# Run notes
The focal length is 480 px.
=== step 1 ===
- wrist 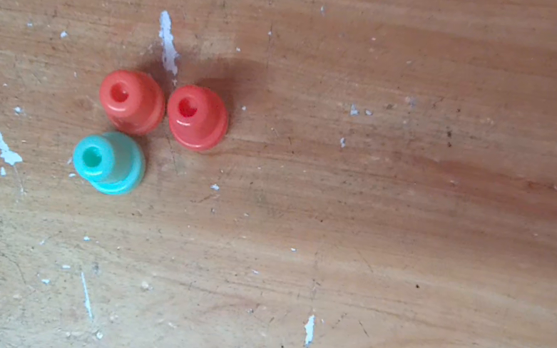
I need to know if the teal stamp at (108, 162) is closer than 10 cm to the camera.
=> no
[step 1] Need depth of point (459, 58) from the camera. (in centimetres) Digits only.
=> 22.8
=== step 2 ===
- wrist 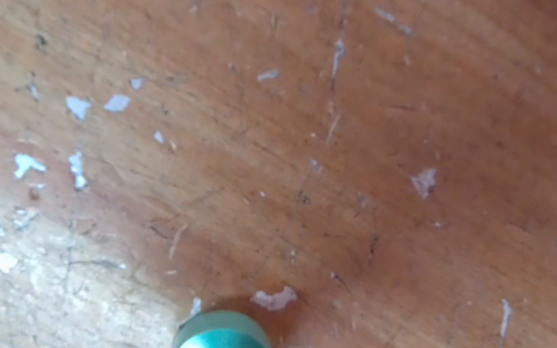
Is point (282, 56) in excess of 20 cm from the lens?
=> no
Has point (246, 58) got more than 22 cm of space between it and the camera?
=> no
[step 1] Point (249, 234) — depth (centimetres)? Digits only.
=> 22.1
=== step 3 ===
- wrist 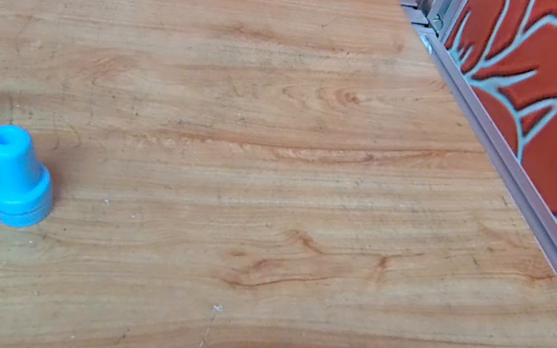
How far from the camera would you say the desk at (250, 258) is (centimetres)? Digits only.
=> 22.6
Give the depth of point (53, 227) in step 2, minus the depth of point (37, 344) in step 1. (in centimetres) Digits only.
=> -10.9
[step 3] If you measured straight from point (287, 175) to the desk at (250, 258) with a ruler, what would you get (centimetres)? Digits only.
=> 5.9
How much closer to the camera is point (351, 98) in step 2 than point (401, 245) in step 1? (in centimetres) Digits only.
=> 11.3
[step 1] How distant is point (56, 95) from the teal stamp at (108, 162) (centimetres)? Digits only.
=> 6.0
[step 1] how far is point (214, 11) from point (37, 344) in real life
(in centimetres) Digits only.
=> 16.8
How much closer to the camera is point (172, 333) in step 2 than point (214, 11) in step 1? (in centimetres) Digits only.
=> 11.1
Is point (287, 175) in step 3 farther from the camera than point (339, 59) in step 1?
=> yes
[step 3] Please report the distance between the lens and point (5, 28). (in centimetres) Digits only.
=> 29.2
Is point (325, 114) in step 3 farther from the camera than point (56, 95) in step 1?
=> yes
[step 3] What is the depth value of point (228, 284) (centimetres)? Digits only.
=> 21.3
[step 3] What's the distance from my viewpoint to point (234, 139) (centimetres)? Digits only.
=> 27.7
